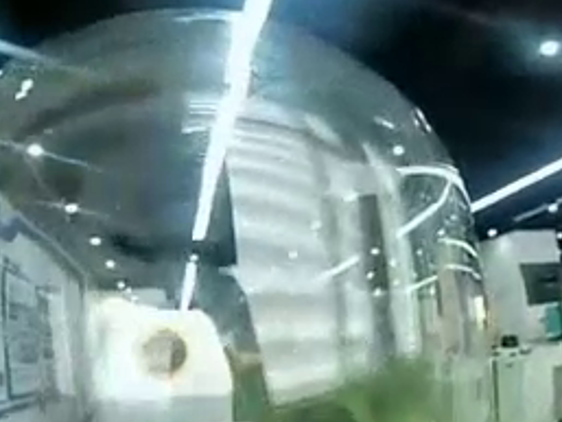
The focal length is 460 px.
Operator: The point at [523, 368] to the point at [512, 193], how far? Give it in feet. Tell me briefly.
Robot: Close to 5.9 feet.
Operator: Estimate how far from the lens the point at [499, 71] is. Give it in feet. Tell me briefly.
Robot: 9.5 feet, roughly.
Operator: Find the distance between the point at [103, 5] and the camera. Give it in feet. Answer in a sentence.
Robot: I'd estimate 7.3 feet.
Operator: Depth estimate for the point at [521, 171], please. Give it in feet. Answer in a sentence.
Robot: I'd say 13.3 feet.
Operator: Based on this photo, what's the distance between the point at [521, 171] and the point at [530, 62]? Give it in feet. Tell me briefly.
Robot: Somewhere around 5.1 feet.
